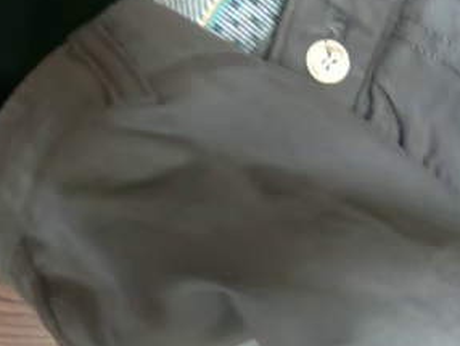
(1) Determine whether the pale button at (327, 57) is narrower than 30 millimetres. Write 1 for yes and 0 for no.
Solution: 1
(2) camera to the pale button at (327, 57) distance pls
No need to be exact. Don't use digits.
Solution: one hundred ninety-six millimetres
